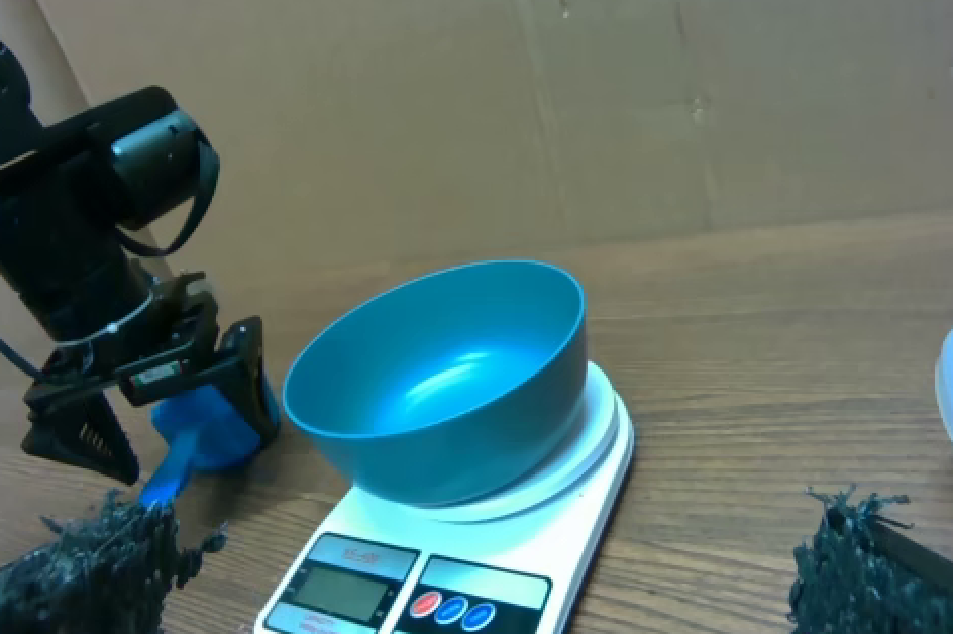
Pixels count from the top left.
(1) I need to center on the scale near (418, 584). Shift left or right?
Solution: left
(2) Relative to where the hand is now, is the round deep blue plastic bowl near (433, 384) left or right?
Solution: left
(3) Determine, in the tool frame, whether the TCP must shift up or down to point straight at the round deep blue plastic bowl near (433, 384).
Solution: down
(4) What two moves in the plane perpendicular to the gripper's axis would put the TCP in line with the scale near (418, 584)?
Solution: left: 3.8 centimeters / down: 18.3 centimeters
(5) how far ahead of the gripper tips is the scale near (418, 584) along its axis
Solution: 15.5 centimeters
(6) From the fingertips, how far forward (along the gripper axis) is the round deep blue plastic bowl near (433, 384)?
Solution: 28.9 centimeters
